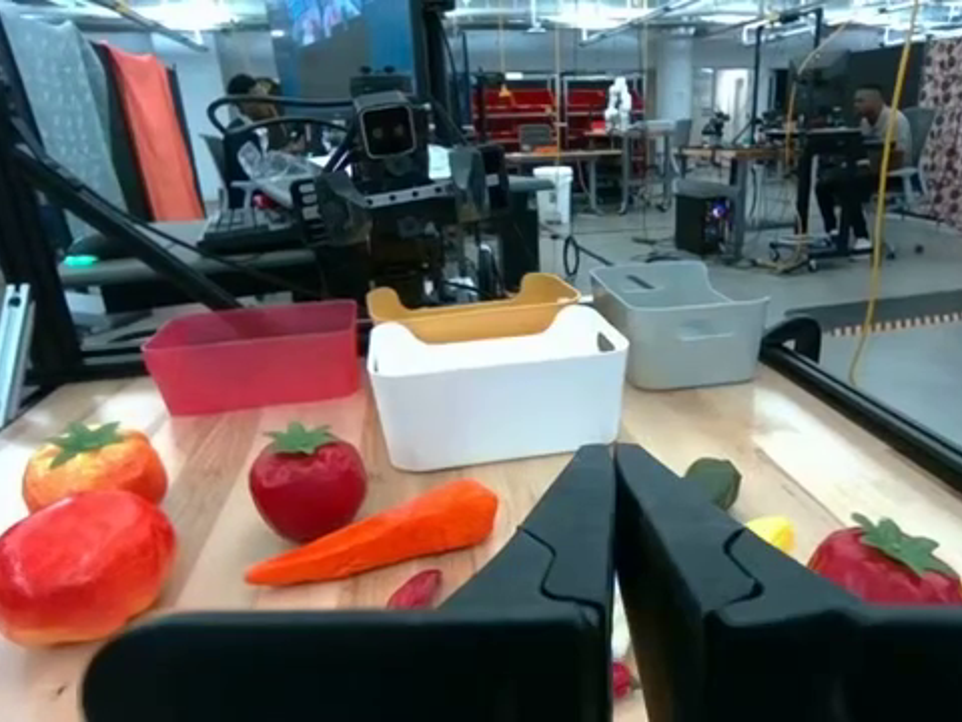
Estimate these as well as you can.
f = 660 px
If the gripper wants to steer clear of the red chili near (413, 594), which way should it move laterally?
=> right
Can you tell me which way the gripper should slide sideways to line up with the orange carrot?
=> left
With a forward move of 250 mm, do the fingertips end up short of where they'd be level with the red chili? True or false?
=> False.
